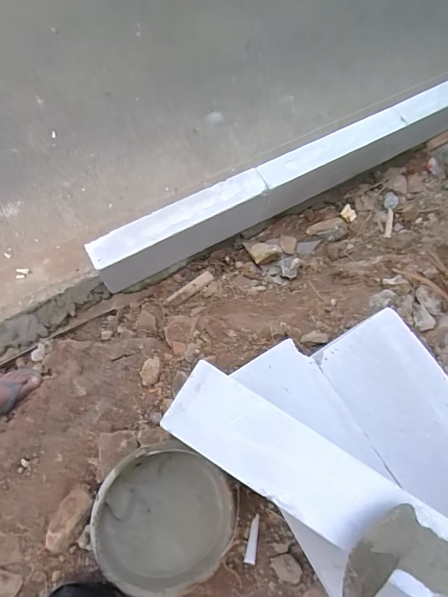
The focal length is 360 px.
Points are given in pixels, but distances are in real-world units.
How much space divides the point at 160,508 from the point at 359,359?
477mm

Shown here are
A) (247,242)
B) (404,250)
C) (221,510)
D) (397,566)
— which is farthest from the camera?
(247,242)

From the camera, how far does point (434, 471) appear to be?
2.046ft

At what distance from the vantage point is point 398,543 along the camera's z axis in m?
0.410

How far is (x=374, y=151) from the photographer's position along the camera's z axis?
1.252 meters

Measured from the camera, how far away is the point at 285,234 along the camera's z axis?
1315mm

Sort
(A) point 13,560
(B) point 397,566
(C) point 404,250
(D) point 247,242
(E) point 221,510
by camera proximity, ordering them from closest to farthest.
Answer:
(B) point 397,566, (E) point 221,510, (A) point 13,560, (C) point 404,250, (D) point 247,242

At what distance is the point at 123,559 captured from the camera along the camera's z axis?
63.5 cm

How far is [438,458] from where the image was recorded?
630 millimetres

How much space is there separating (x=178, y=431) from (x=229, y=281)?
770 millimetres

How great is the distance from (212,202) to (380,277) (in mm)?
538

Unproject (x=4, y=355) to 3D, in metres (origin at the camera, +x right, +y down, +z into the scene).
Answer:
(-0.672, 0.174, 1.090)

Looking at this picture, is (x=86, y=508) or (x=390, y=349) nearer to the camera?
(x=390, y=349)

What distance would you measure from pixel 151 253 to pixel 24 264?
122.2cm

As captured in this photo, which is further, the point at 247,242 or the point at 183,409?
the point at 247,242

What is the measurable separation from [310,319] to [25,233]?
1749 mm

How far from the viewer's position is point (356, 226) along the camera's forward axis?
1.314 meters

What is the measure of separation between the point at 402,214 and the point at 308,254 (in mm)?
394

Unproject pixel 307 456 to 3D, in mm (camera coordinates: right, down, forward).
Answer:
(105, 198, 447)

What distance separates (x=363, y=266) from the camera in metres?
1.069

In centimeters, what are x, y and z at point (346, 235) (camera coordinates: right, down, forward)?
(44.1, -22.6, 127.6)

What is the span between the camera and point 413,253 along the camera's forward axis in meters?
1.094
